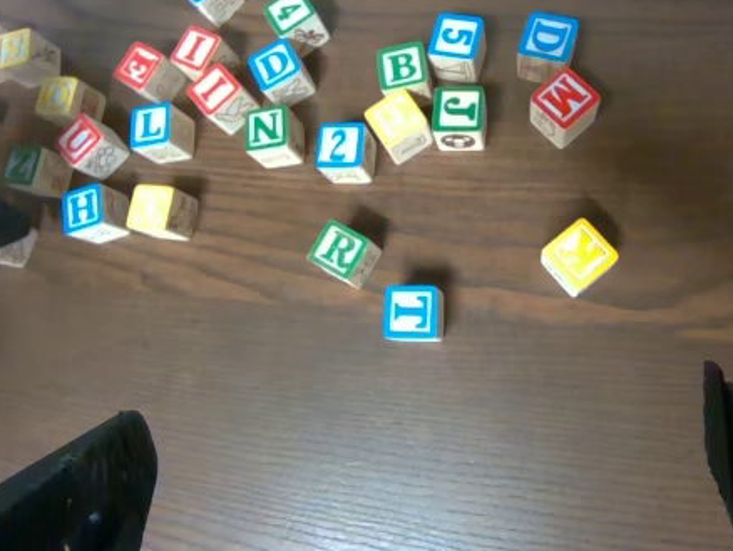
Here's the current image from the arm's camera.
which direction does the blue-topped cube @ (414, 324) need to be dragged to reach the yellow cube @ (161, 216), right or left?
Left.
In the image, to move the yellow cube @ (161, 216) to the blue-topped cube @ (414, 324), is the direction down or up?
Down.
